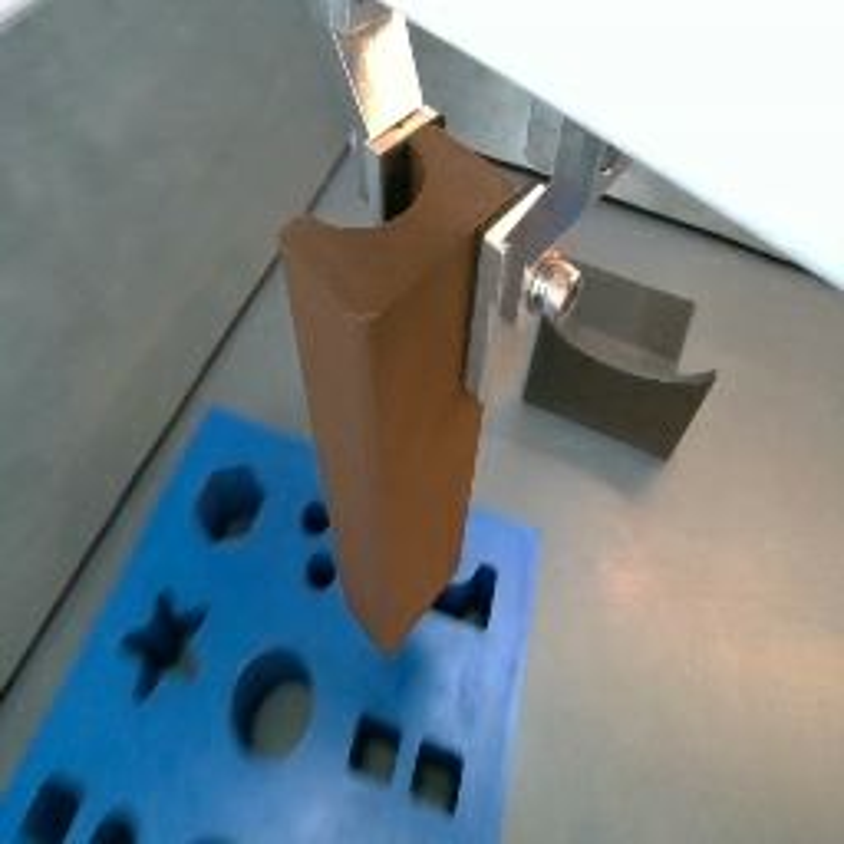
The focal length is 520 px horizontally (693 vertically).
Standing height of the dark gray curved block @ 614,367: 6.1 centimetres
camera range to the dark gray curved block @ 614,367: 36.6 centimetres
